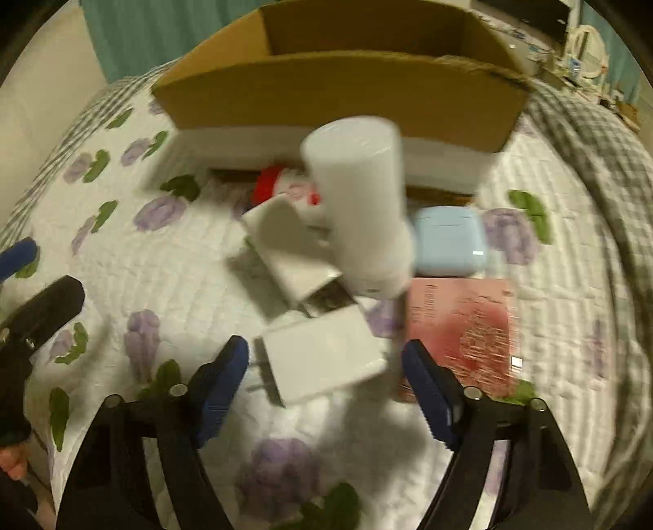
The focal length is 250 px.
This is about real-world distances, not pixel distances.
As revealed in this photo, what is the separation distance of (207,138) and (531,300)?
23.4 cm

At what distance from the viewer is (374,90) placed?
87mm

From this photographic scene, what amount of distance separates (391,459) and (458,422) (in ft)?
0.191

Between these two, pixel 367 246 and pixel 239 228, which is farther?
pixel 239 228

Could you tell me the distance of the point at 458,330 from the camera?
11.7cm

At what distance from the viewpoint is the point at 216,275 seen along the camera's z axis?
0.469 feet

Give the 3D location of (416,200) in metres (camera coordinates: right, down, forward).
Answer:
(0.061, -0.050, 0.160)

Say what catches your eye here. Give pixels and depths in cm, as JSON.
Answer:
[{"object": "pink box", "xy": [466, 330], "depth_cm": 11.5}, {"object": "white block", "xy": [289, 248], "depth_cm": 11.5}, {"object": "white cylinder", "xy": [358, 203], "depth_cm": 8.3}, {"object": "small white charger", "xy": [323, 355], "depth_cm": 11.1}, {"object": "light blue earbud case", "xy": [449, 241], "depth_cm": 13.4}]

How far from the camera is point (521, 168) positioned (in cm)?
15.0

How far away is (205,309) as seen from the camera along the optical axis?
0.430 feet

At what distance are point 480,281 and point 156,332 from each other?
7.40 inches

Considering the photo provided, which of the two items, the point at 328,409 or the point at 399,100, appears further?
the point at 328,409

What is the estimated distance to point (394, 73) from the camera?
7.7cm

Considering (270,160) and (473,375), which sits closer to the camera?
(473,375)

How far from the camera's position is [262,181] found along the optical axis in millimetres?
144

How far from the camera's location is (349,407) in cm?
11.3

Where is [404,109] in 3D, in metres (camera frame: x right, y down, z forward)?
(0.035, -0.074, 0.093)

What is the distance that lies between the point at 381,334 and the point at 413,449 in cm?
6.5
